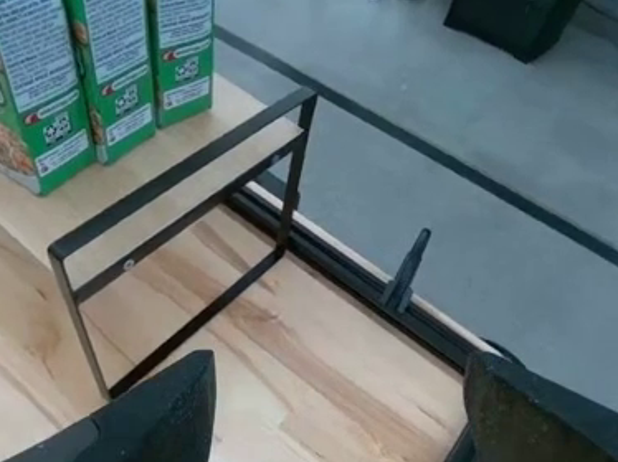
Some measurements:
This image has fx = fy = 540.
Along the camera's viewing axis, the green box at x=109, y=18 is 10.7 inches out.
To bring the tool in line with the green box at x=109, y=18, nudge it left.
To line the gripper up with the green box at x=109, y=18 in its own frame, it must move 3.4 inches up.
